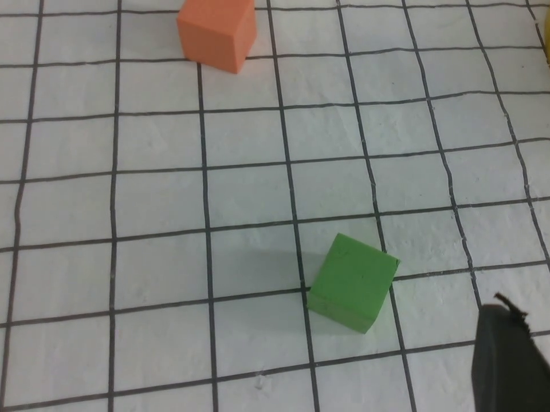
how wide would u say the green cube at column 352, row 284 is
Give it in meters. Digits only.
0.034
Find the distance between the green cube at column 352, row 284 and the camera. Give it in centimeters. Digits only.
24.9
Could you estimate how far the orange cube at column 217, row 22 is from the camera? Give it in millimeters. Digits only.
304
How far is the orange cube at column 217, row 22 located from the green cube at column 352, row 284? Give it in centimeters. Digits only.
17.5
